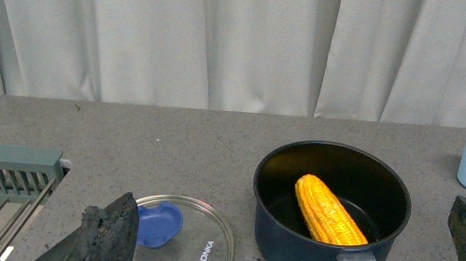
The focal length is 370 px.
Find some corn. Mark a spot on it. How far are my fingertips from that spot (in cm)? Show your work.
Where the fingertips would meet: pixel (294, 206), depth ~ 10.2 cm
Corn: pixel (330, 224), depth ~ 39.7 cm
Ahead = object depth - fingertip depth = 39.7 - 10.2 = 29.5 cm
Right of the fingertips ~ 6.8 cm
Down from the fingertips ~ 7.2 cm
Total distance = sqrt(ahead**2 + right**2 + down**2) = sqrt(29.5**2 + 6.8**2 + 7.2**2) = 31.1 cm
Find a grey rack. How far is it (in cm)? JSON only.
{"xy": [0, 177], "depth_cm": 57.4}
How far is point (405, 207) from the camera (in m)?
0.398
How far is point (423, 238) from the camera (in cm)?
47.2
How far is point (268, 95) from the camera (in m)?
0.687
